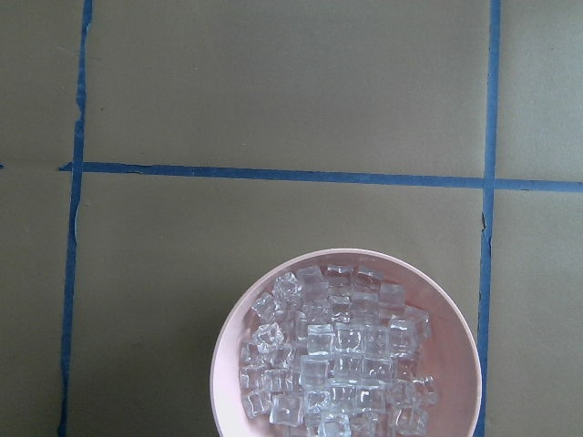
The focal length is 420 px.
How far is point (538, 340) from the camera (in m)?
0.406
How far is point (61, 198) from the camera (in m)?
0.416
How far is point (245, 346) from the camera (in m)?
0.361
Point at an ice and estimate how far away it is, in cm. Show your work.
Position in the image: (286, 409)
Opposite edges: (271, 408), (302, 411)
Apparent size = √((302 - 271)² + (411 - 408)²) = 31 px
Physical size ≈ 2.6 cm
Distance from the camera = focal length · physical size / apparent size = 420 · 2.6 / 31 = 35.2 cm
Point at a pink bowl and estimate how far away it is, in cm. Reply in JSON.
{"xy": [450, 354], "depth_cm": 34.1}
